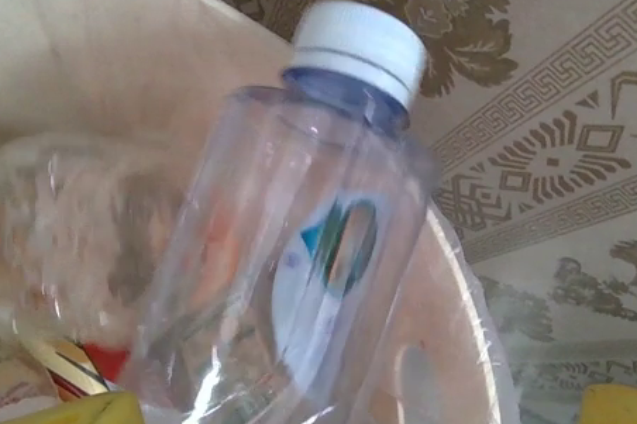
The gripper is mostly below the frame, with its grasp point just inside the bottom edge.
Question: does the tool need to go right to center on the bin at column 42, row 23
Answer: no

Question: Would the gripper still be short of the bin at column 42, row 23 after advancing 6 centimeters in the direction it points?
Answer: yes

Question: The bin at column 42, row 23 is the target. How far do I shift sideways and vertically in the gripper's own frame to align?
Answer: left 9.6 centimeters and up 5.1 centimeters

